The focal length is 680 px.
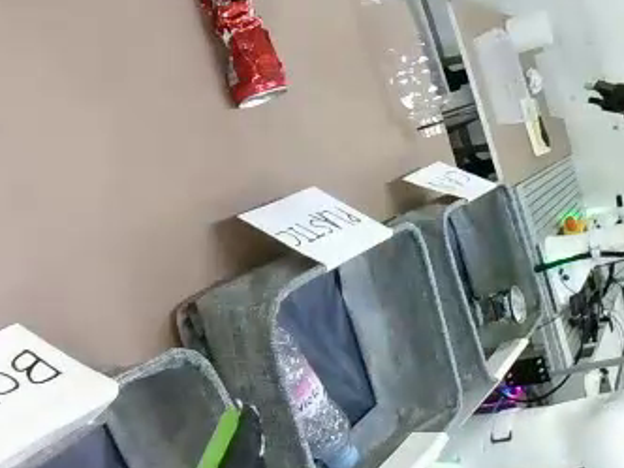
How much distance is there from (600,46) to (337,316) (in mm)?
3015

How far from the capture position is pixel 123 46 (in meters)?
0.552

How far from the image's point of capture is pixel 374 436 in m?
0.701

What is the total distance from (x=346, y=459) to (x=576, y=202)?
94.77 inches

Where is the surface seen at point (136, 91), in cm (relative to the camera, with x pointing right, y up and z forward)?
(-14.9, 12.0, 55.6)

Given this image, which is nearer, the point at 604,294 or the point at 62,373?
the point at 62,373

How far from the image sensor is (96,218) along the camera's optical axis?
49.6cm

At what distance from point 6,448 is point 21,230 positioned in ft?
0.582

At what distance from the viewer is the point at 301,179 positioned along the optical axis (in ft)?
2.394

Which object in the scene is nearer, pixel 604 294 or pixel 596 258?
pixel 596 258

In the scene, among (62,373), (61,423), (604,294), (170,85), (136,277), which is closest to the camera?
(61,423)

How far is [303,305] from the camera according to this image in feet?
2.216

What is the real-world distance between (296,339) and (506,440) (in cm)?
47.6

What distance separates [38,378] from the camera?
1.193ft

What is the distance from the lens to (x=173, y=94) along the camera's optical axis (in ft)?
1.954

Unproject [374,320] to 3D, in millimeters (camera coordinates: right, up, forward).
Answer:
(68, -95, 742)

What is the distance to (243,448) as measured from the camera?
0.456ft

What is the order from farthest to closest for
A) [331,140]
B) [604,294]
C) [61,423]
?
1. [604,294]
2. [331,140]
3. [61,423]

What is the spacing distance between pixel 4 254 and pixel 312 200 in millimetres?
310

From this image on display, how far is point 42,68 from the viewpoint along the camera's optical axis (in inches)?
18.87

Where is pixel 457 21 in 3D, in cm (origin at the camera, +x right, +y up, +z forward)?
(41.5, 62.8, 190.8)

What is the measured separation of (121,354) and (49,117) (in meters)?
0.182

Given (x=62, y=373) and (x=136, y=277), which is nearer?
(x=62, y=373)
